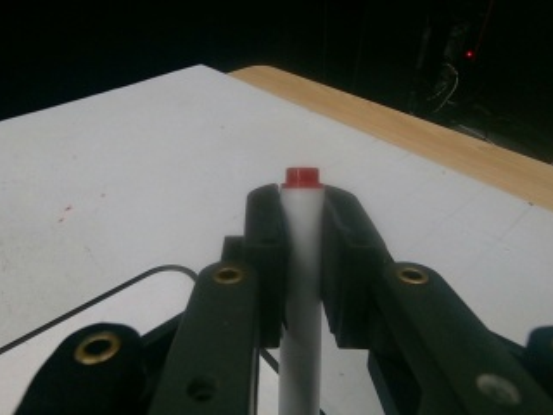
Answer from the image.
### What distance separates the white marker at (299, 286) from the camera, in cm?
9.2

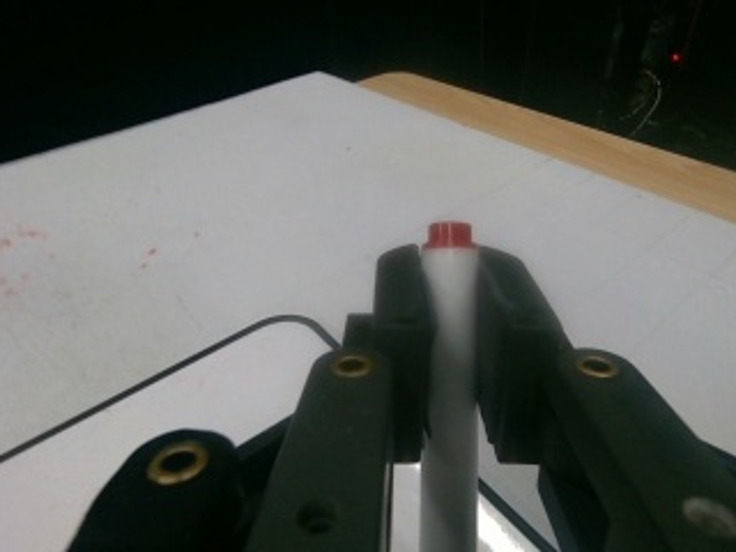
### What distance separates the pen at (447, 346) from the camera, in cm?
9.0

